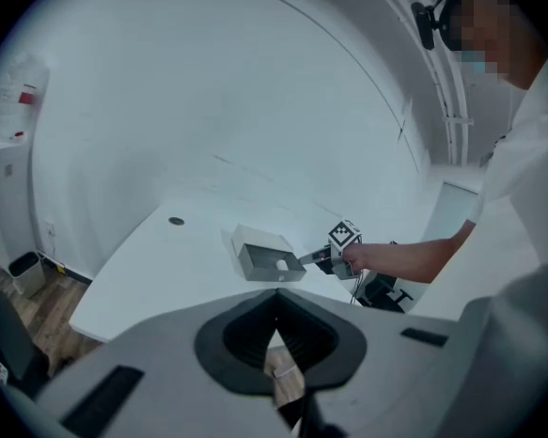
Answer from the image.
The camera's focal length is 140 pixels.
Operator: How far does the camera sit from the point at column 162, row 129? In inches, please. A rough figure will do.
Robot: 17in
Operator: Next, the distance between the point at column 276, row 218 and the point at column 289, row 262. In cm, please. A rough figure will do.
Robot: 29cm
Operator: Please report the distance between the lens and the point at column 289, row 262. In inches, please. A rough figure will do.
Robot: 23in
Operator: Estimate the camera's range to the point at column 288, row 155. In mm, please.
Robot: 679mm
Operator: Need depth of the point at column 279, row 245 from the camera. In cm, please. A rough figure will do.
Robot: 58cm
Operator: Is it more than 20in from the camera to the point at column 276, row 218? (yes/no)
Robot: yes
